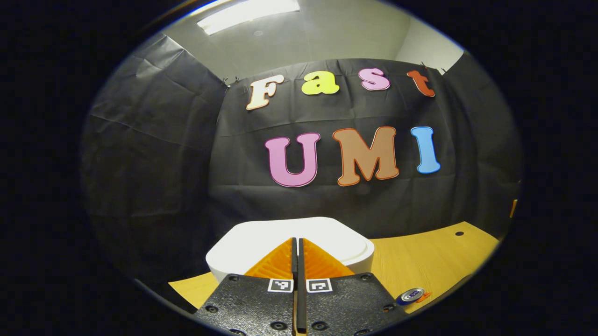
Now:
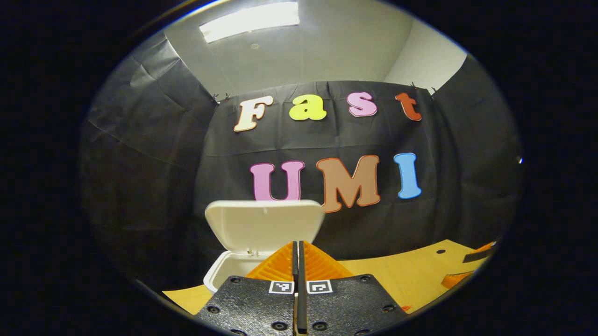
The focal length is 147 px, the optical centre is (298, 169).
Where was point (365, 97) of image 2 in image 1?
[377, 72]
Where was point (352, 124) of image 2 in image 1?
[365, 97]
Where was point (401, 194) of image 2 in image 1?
[420, 168]
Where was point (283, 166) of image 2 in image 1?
[298, 139]
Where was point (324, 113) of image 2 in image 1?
[337, 87]
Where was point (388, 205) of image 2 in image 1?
[407, 180]
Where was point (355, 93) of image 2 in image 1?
[366, 69]
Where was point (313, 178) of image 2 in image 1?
[330, 150]
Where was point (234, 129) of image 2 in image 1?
[247, 107]
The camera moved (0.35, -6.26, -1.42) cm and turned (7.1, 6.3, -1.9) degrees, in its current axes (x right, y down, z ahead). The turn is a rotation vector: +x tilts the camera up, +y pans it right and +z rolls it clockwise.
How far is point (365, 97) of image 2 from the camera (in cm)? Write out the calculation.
In image 1: (377, 72)
Lens distortion: too large to triangulate
Depth by eye ~ 75.5 cm
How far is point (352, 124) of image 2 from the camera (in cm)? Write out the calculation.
In image 1: (365, 97)
Lens distortion: too large to triangulate
Depth by eye ~ 74.6 cm
